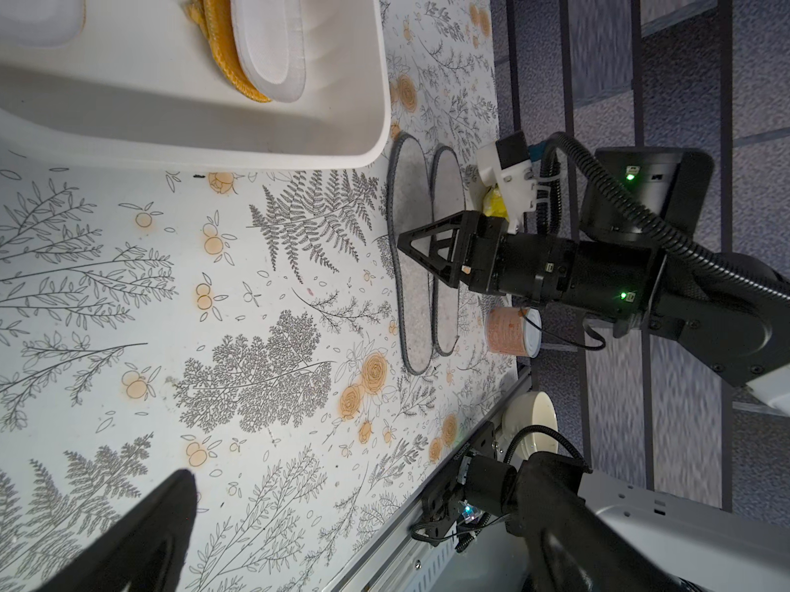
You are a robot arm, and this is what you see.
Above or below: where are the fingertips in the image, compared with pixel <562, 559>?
Above.

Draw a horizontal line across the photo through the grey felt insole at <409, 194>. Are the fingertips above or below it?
Below.

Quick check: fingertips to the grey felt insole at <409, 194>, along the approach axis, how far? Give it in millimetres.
336 millimetres.

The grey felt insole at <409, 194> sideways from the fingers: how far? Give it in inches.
Right: 2.6 inches.

